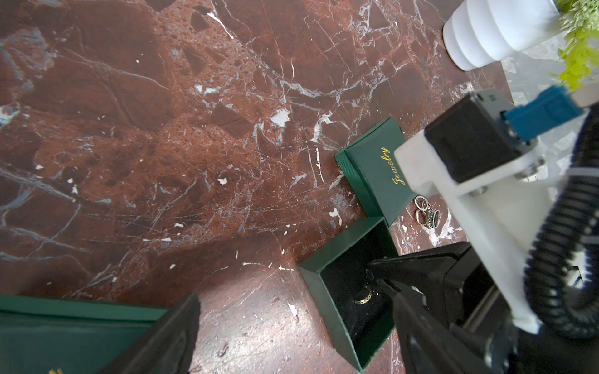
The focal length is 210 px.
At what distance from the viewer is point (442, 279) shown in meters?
0.116

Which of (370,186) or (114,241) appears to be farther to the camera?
(370,186)

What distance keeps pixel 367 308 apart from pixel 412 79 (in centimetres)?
29.2

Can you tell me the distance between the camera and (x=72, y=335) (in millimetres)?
94

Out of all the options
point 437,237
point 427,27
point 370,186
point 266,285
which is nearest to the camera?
point 266,285

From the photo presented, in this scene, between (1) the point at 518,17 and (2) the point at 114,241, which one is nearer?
(2) the point at 114,241

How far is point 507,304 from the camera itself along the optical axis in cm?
9.5

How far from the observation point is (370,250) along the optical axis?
7.95 inches

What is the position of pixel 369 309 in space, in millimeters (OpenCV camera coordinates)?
(64, 104, 190)

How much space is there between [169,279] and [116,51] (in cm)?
15.4

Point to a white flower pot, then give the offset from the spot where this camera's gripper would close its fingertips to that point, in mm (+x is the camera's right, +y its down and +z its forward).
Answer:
(485, 32), offset (278, -264, 214)

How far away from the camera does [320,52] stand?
0.234 m

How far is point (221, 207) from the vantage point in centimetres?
16.2

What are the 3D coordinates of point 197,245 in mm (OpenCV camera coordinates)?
(-72, 40, 151)

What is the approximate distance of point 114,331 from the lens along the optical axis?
0.329 ft

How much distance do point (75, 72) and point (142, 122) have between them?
46 millimetres

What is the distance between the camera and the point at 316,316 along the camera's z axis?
181 mm

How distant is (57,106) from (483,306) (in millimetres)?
259
